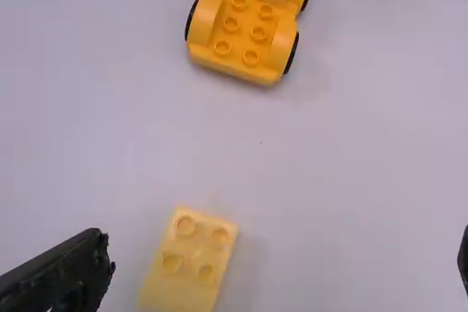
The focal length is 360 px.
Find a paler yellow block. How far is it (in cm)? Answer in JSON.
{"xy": [186, 271], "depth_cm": 15.5}
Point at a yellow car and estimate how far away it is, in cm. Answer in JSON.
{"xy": [240, 32], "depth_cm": 20.0}
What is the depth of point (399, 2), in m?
0.263
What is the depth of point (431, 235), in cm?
20.9
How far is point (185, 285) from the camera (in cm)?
15.4
